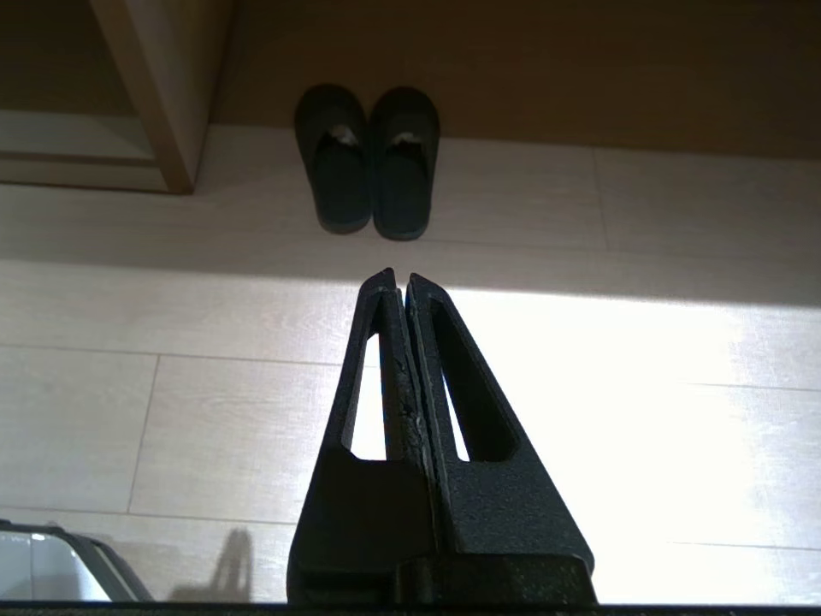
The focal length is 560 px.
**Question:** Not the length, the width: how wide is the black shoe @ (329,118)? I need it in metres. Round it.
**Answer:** I'd estimate 0.09 m.

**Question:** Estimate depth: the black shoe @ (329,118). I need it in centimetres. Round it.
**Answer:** 82 cm.

